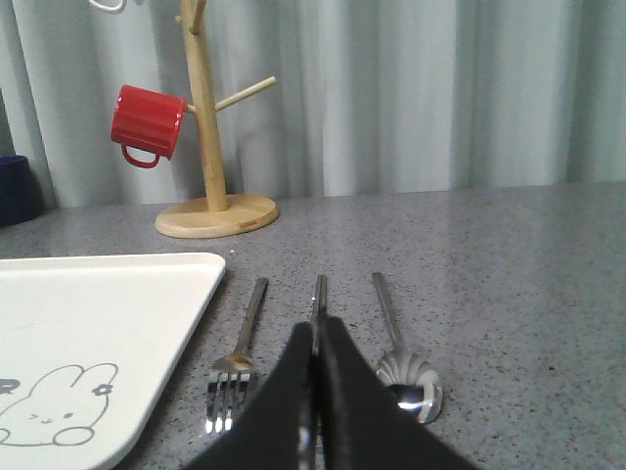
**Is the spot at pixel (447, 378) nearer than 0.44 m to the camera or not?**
Yes.

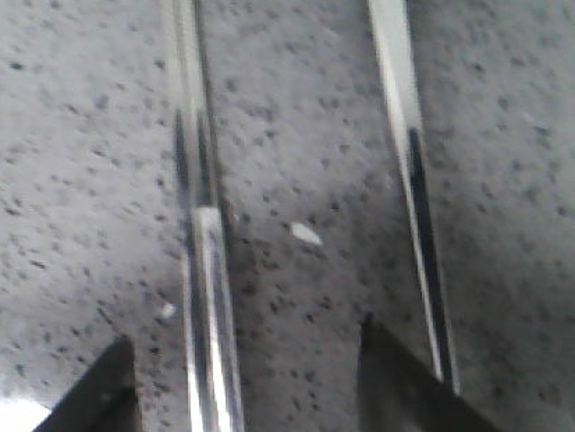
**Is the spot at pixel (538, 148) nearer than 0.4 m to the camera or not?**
Yes.

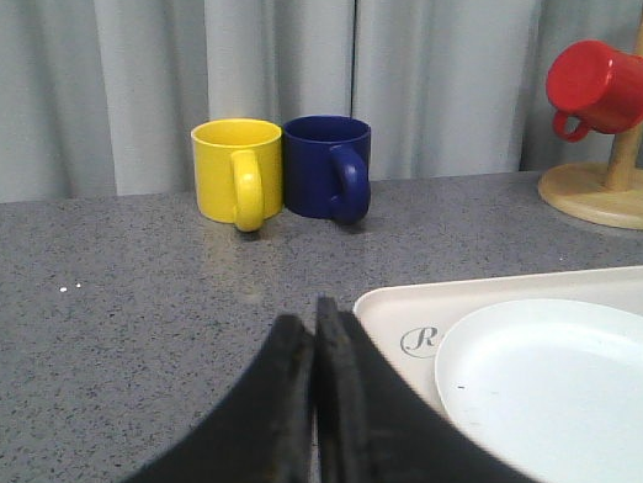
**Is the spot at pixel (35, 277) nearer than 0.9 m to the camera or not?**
Yes.

